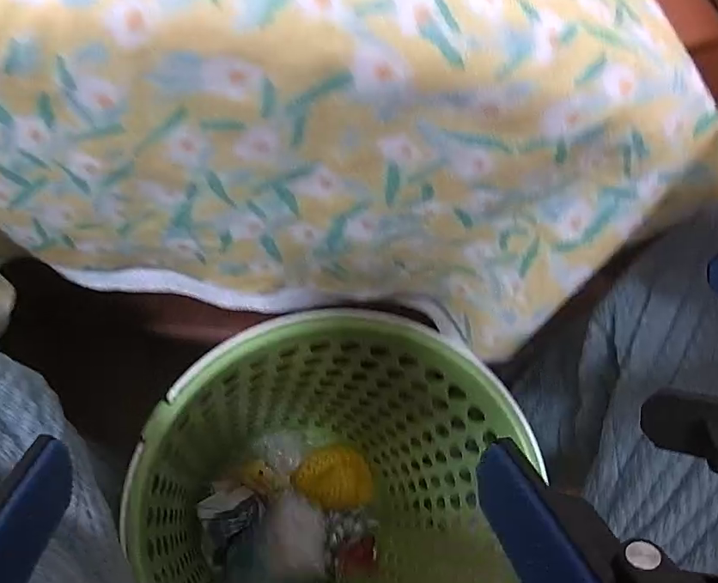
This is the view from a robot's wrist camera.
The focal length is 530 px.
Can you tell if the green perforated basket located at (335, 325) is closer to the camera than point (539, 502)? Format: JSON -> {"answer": false}
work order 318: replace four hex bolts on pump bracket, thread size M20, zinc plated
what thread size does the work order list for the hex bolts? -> the hex bolts are listed as M20.
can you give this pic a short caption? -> looking down into a bin beside hanging fabric
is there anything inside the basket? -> yes, there are some bits and pieces lying at the bottom of it.
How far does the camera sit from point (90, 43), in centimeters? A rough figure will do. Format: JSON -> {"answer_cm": 14}
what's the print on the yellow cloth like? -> it has pale flowers with orange centres and scattered blue-green leaves.
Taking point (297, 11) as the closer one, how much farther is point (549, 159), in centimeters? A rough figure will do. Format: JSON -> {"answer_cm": 6}
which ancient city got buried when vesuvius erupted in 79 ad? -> pompeii
